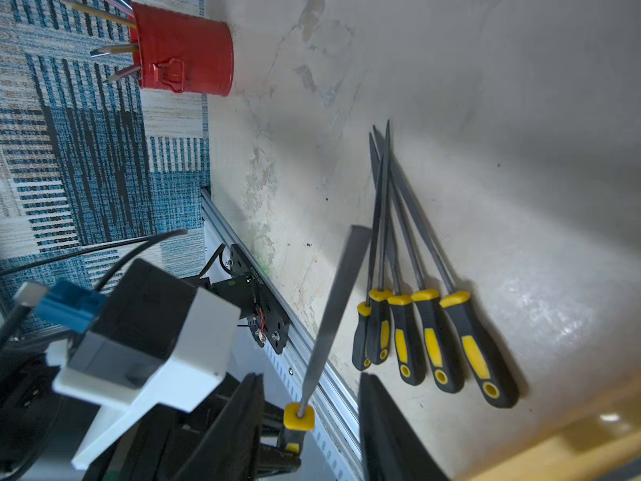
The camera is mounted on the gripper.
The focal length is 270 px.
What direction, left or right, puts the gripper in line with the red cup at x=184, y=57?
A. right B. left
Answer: B.
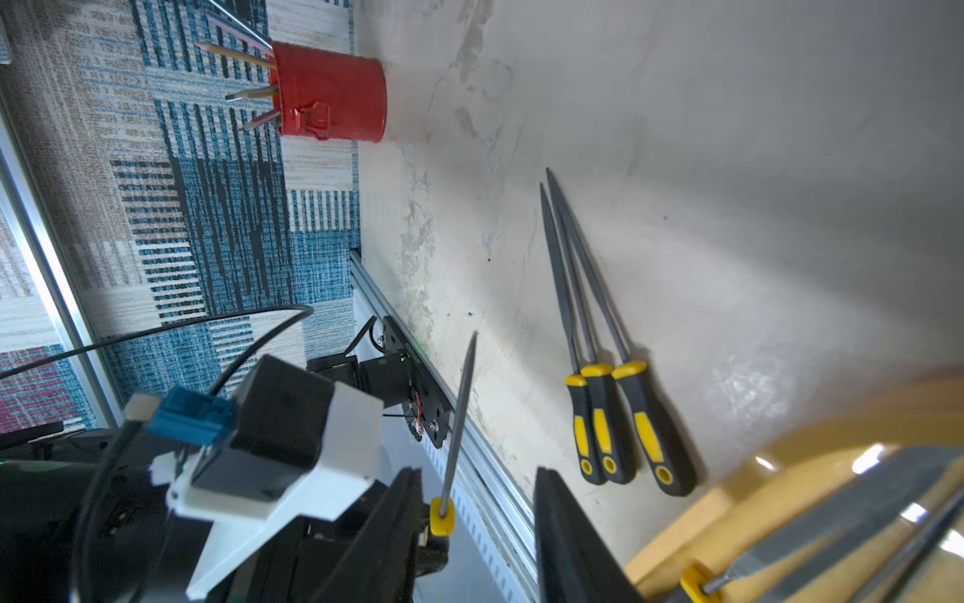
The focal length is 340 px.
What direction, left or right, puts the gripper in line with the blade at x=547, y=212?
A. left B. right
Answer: B.
